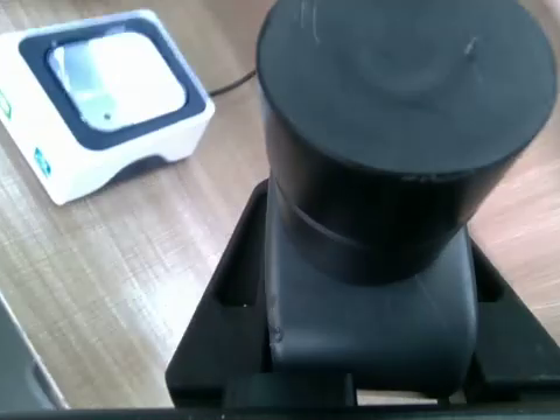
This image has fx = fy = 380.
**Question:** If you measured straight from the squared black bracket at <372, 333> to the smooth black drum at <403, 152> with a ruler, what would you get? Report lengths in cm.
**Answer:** About 3.9 centimeters, straight-line.

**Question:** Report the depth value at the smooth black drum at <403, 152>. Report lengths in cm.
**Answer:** 4.2 centimeters.

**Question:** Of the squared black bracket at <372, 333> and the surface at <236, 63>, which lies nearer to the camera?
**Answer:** The squared black bracket at <372, 333> is nearer.

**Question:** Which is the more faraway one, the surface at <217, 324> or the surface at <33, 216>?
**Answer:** The surface at <33, 216> sits farther back.

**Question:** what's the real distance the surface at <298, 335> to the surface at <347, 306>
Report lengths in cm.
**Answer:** Close to 1.0 centimeters.

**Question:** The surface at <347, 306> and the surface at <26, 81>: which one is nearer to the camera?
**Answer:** Looks like the surface at <347, 306>.

